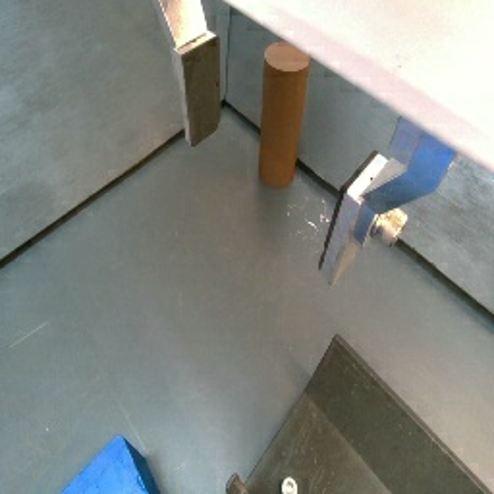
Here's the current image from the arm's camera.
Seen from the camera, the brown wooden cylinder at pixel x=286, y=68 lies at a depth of 251 mm.
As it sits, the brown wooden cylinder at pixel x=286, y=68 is 101 mm tall.
